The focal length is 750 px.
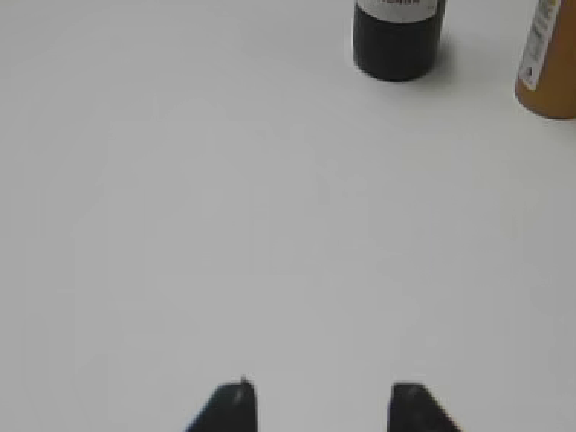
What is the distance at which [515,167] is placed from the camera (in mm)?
442

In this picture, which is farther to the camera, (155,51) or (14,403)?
(155,51)

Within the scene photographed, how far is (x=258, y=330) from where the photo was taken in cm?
37.5

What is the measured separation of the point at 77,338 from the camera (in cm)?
37.9

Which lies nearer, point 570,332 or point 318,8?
point 570,332

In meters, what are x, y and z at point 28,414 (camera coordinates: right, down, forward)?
(-0.121, 0.093, 0.352)

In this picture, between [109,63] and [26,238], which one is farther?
[109,63]

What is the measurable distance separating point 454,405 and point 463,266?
8.2 cm

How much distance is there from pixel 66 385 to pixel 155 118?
0.637 feet

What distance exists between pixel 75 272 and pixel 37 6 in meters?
0.269

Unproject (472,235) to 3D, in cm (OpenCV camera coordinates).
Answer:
(10.2, 1.1, 40.9)

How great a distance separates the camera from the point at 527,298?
37.9 centimetres

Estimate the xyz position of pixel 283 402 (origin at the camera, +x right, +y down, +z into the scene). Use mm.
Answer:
(-2, 87, 348)

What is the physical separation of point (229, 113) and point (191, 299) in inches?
5.82

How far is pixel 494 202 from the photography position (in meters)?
0.424

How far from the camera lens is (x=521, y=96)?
1.568 ft

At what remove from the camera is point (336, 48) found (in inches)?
20.80

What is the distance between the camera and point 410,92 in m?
0.493

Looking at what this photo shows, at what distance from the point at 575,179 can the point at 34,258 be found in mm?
309

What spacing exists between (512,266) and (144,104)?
0.847 feet

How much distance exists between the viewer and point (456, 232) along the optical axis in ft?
1.346
